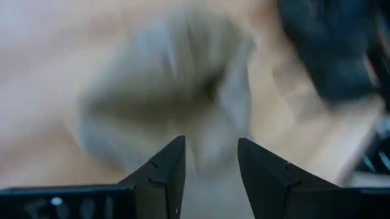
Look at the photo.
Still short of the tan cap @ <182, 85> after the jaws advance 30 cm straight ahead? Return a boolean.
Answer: false
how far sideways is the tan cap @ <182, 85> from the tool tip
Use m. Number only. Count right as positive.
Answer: -0.028
